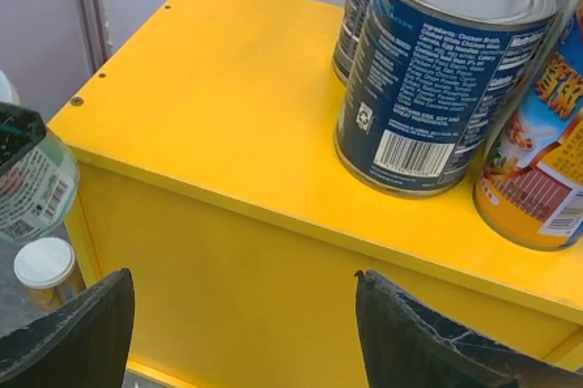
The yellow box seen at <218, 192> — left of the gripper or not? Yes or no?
Yes
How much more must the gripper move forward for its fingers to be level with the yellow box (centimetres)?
11.7 centimetres
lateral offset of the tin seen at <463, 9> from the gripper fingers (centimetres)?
Right by 9.7 centimetres
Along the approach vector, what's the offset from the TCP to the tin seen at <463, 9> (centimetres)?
13.4 centimetres
